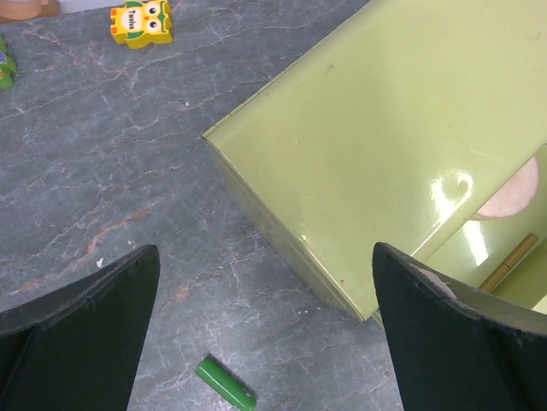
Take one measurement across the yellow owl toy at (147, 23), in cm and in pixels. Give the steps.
Physical size ≈ 7.1 cm
Opposite edges: (111, 25), (171, 23)
Apparent size = √((171 − 111)² + (25 − 23)²) = 60 px
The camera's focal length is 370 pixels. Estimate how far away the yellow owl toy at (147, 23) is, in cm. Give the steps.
Depth = focal length × physical size ÷ apparent size = 370 × 7.1 ÷ 60 = 43.8 cm
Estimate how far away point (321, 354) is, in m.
0.38
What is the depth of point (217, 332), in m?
0.39
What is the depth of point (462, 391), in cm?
8.2
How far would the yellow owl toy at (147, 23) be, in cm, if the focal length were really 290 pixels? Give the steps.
Depth = focal length × physical size ÷ apparent size = 290 × 7.1 ÷ 60 = 34.3 cm
